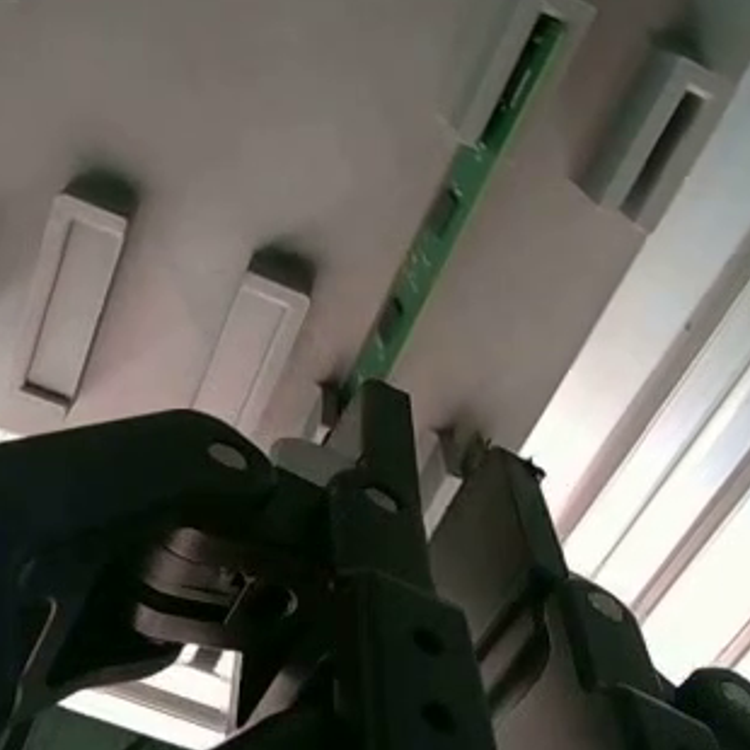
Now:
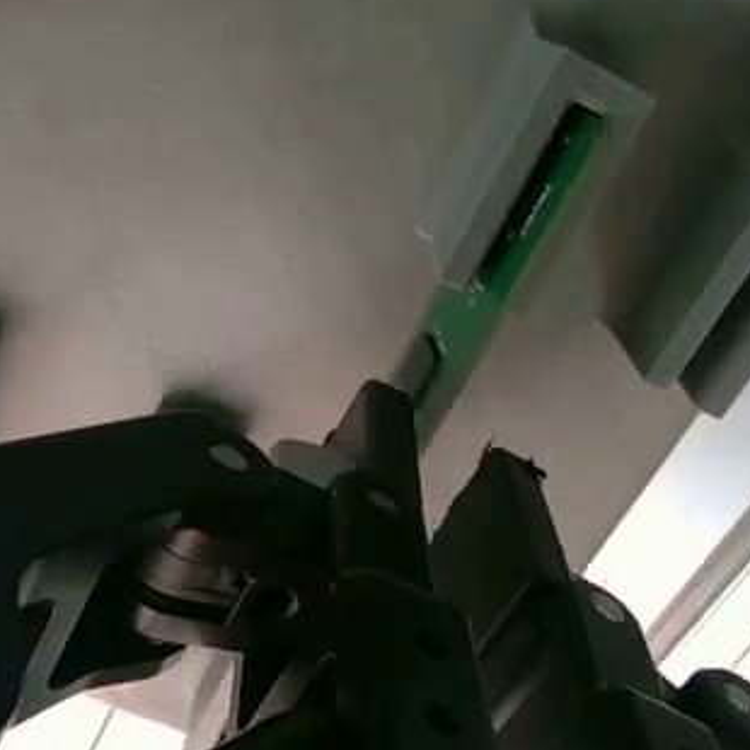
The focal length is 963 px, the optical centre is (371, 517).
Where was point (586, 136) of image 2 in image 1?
[551, 36]
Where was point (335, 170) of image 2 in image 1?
[377, 73]
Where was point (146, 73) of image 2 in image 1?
[245, 8]
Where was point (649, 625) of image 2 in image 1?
[616, 422]
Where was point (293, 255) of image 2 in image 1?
[348, 137]
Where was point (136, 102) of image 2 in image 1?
[238, 29]
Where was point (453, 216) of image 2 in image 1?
[462, 100]
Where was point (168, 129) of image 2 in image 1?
[259, 48]
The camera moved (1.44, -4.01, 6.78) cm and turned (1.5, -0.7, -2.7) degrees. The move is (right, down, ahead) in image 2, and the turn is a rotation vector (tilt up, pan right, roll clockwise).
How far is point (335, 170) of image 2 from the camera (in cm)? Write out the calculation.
In image 1: (377, 73)
Lens distortion: small
Without the rotation = (377, 73) rotated by (-1.5, 0.7, 2.7) degrees = (409, 104)
Shift in x = 409 - 335 = 74 px
Pixels from centre = 409 - 371 = 38 px
Depth = (focal length × move right - pixels from centre × move ahead) / shift = (963 × 1.44 - 38 × 6.78) / 74 = (1386.72 - 257.64) / 74 = 1129.08 / 74 = 15.3 cm
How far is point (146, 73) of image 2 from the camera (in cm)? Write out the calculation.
In image 1: (245, 8)
Lens distortion: small
Without the rotation = (245, 8) rotated by (-1.5, 0.7, 2.7) degrees = (282, 35)
Shift in x = 282 - 146 = 136 px
Pixels from centre = 282 - 371 = -89 px
Depth = (focal length × move right - pixels from centre × move ahead) / shift = (963 × 1.44 - (-89) × 6.78) / 136 = (1386.72 - (-603.42)) / 136 = 1990.14 / 136 = 14.6 cm
